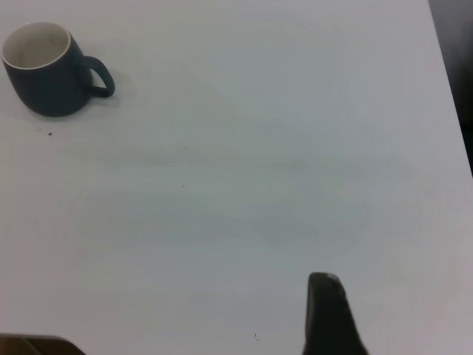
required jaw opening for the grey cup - 96 millimeters
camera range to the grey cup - 529 millimeters
